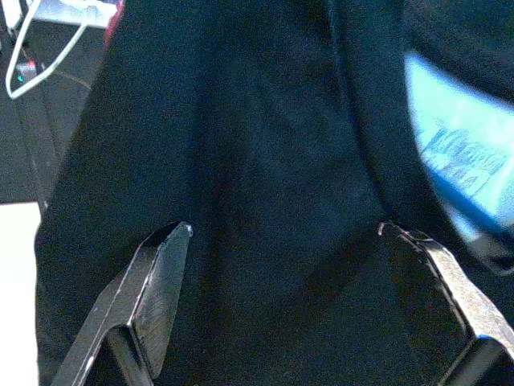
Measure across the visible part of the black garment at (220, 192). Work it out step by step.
Real size ≈ 11.7 cm
Edge pixels: (54, 192), (431, 192)
Size in pixels = 431 - 54 = 377 px
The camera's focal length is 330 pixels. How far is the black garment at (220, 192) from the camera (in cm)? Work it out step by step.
Depth = focal length · real size / size in pixels = 330 · 11.7 / 377 = 10.2 cm
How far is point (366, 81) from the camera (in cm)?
9.9
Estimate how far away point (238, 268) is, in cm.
10.9
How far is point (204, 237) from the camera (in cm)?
10.7
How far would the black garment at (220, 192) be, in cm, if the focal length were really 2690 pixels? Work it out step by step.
Depth = focal length · real size / size in pixels = 2690 · 11.7 / 377 = 83.5 cm
